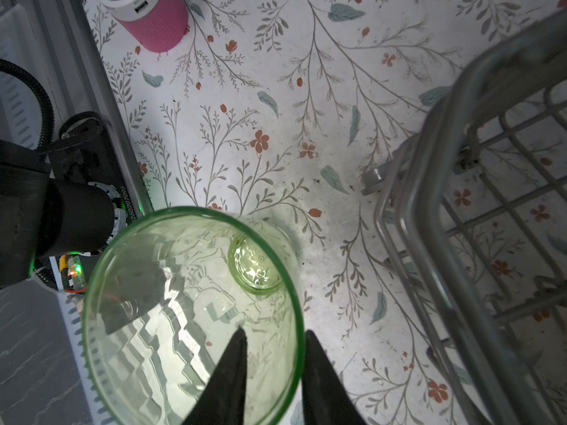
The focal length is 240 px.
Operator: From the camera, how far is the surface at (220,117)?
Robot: 0.234 m
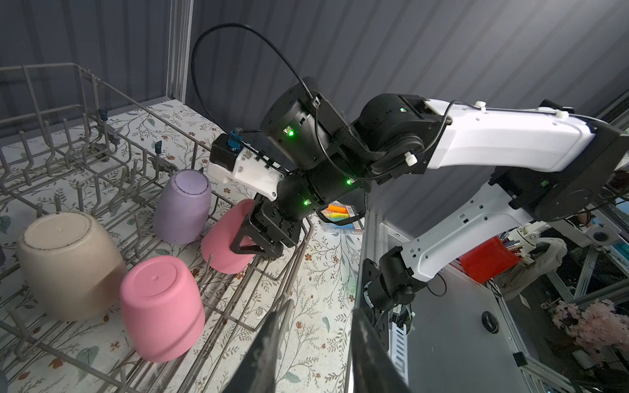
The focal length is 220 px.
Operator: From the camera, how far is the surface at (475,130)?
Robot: 0.234 m
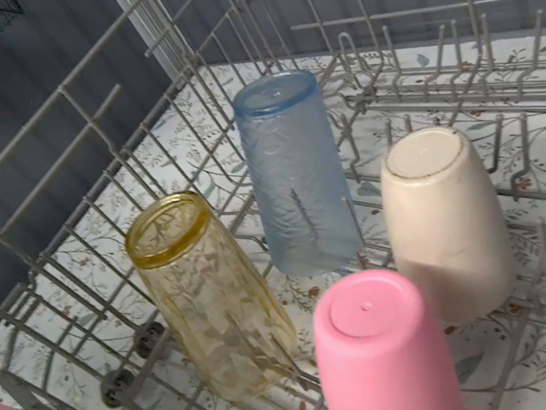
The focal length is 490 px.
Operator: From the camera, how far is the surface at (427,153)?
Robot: 0.295 m
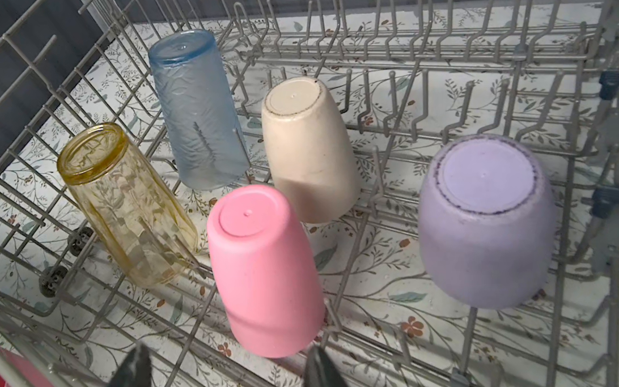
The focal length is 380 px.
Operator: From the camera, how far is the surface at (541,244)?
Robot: 0.242 m
